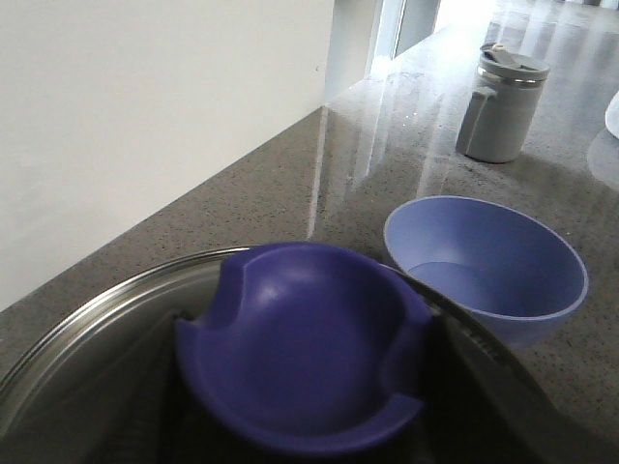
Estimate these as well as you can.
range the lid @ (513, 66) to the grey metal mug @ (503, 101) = 5 centimetres
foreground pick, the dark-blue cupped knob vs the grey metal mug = the dark-blue cupped knob
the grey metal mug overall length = 14 centimetres
